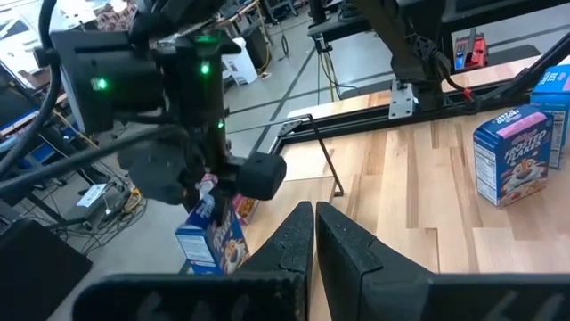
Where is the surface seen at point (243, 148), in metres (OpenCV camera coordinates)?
(-0.423, -0.142, 2.786)

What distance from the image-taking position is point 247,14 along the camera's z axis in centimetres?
503.0

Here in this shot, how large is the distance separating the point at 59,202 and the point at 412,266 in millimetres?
4416

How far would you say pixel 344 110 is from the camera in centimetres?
78.3

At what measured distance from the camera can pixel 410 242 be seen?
1.365 feet

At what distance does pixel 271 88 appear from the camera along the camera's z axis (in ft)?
12.297

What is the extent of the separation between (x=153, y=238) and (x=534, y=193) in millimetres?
2369

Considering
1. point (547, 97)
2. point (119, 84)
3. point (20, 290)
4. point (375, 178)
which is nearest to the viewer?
point (119, 84)

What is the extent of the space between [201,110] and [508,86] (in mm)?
558

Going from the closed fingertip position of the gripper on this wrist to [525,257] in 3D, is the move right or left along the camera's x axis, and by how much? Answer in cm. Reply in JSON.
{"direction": "right", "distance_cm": 27.4}

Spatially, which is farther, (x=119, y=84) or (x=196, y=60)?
(x=196, y=60)

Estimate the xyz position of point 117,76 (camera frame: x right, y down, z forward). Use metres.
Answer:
(-0.131, -0.067, 0.220)

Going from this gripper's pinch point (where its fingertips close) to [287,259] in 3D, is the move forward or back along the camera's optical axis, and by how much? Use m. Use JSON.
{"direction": "back", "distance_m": 0.046}

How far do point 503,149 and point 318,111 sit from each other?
539 millimetres

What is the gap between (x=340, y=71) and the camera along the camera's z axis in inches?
128.32

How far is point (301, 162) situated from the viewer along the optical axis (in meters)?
0.684

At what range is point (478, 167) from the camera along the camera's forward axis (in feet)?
1.289

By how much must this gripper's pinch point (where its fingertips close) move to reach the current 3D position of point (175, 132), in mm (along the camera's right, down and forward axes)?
(-115, -48, 160)

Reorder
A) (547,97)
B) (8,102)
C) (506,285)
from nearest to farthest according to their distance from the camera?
(506,285), (547,97), (8,102)

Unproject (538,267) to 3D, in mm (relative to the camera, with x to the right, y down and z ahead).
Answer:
(287, 119, 327)

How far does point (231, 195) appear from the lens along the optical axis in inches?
12.66

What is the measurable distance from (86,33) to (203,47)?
0.289 ft

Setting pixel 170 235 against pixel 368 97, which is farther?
pixel 170 235

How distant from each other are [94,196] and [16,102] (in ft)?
3.522

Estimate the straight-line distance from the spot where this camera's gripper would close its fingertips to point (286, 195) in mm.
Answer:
435

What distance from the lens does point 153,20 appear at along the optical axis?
0.734 feet

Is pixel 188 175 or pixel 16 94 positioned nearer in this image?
pixel 188 175
